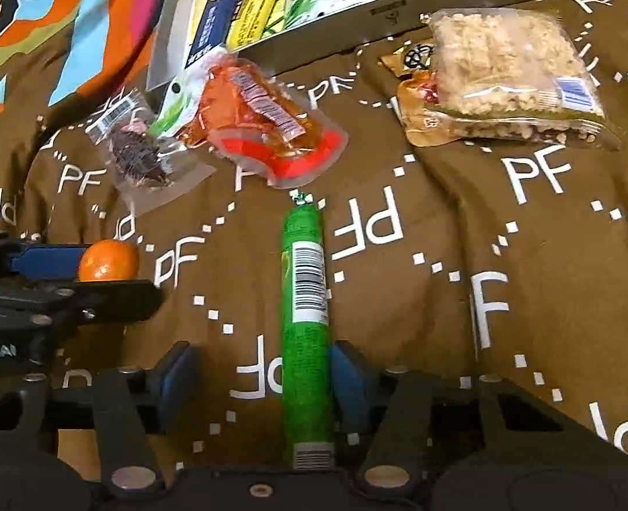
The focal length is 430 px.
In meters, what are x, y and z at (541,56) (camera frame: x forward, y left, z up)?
(0.164, -0.107, 0.089)

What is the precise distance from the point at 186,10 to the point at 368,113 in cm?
25.9

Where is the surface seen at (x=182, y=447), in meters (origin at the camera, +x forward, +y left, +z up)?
(0.143, 0.047, -0.071)

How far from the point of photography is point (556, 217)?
144 millimetres

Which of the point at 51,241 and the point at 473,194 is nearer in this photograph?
the point at 473,194

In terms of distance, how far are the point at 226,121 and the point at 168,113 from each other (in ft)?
0.248

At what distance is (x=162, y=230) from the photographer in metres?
0.209

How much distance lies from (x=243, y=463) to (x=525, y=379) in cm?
9.7

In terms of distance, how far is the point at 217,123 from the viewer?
0.231 m

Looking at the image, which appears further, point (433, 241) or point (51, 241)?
point (51, 241)

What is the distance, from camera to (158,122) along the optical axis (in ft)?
0.901

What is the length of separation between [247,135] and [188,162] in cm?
4.9

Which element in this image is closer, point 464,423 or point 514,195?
point 464,423

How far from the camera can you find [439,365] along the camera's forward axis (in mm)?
141

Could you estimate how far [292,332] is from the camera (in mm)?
150

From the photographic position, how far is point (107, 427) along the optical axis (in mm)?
66

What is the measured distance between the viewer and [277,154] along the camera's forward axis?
21.1cm

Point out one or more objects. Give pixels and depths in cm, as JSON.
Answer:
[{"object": "green sausage stick", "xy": [305, 330], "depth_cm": 15.0}, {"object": "wrapped puffed-grain bar", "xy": [510, 72], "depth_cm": 16.2}, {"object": "small golden sachet", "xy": [418, 104], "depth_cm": 19.7}]
